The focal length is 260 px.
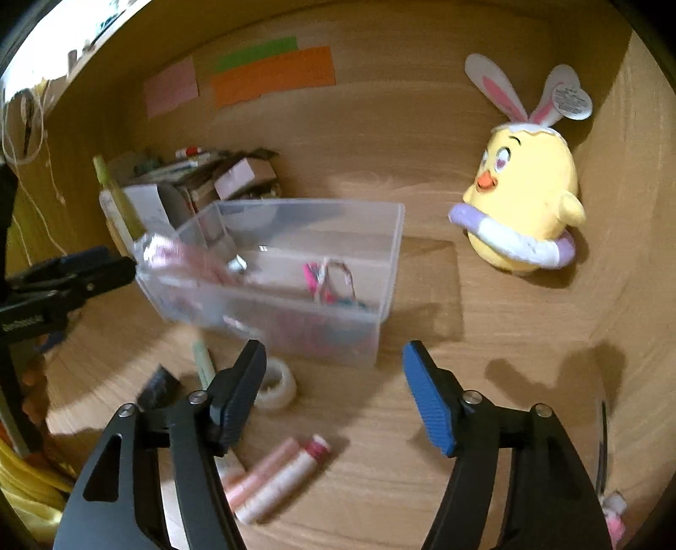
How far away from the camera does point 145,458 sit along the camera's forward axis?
0.167ft

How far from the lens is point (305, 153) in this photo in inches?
14.50

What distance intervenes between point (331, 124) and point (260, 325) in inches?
11.67

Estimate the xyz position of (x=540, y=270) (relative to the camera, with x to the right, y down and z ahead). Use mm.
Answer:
(271, -14, 262)

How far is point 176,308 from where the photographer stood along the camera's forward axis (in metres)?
0.24

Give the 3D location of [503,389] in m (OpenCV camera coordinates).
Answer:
(0.139, 0.088, 0.166)

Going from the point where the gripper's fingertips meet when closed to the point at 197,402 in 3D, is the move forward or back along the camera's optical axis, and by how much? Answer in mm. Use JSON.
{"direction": "back", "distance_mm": 61}

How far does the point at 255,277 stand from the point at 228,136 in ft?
0.85

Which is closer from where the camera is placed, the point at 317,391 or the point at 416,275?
the point at 317,391

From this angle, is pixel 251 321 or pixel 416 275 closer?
pixel 251 321

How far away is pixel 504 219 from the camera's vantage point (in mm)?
211

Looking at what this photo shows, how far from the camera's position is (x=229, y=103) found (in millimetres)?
330

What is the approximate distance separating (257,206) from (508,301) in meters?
0.32

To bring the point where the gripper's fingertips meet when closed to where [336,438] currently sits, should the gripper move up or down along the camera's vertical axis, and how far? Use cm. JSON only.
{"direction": "down", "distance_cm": 7.5}

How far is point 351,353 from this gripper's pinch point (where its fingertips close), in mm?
68

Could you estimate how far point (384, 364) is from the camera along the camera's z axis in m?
0.21

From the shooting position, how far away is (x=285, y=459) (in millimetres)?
142

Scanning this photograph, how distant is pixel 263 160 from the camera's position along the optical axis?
0.37 meters

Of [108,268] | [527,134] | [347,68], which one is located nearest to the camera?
[108,268]

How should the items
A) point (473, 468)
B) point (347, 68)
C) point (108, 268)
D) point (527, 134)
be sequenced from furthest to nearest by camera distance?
point (347, 68), point (527, 134), point (108, 268), point (473, 468)

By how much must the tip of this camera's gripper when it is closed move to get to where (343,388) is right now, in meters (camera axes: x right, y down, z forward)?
(0.007, 0.048, 0.064)

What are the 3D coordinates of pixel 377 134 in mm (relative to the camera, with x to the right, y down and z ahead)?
(62, -208, 325)

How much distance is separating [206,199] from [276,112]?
0.567ft

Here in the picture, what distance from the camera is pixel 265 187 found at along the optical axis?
0.38 m

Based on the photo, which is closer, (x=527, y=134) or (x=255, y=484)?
(x=255, y=484)

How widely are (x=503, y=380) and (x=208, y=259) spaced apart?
26.8 cm

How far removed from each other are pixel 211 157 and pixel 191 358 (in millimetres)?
305
